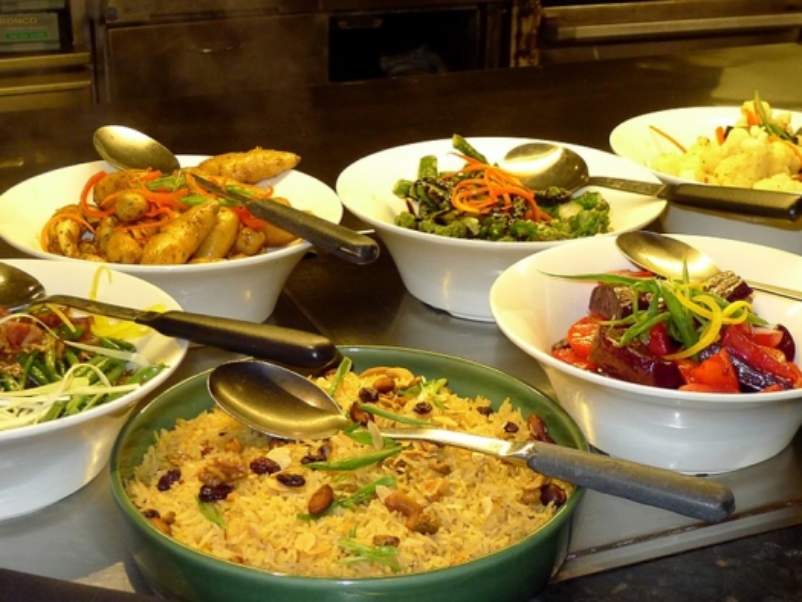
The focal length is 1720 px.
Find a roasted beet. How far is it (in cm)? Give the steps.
Location: (633, 361)
Opposite edges: (593, 344), (683, 382)
Span in the image = sqrt((683 - 593)^2 + (382 - 344)^2) = 98 px
Actual span ≈ 6.7 cm
Distance = focal length * actual span / span in the image = 1720 * 6.7 / 98 = 117.6 cm
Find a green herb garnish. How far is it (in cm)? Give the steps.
Location: (371, 553)
Opposite edges: (338, 544), (397, 559)
Span in the image = sqrt((397 - 338)^2 + (559 - 544)^2) = 61 px
Actual span ≈ 3.7 cm
Distance = focal length * actual span / span in the image = 1720 * 3.7 / 61 = 104.3 cm
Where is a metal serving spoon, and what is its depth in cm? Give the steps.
Location: (323, 419)
Opposite edges: (208, 382), (730, 506)
Span in the image = sqrt((730 - 208)^2 + (506 - 382)^2) = 537 px
Actual span ≈ 35.4 cm
Distance = focal length * actual span / span in the image = 1720 * 35.4 / 537 = 113.4 cm
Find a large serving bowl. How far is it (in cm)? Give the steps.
Location: (459, 257)
Opposite edges: (355, 214), (660, 211)
Span in the image = sqrt((660 - 355)^2 + (214 - 211)^2) = 305 px
Actual span ≈ 25.0 cm
Distance = focal length * actual span / span in the image = 1720 * 25.0 / 305 = 141.0 cm
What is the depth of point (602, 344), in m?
1.19
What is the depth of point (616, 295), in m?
1.25
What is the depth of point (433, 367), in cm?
121.6
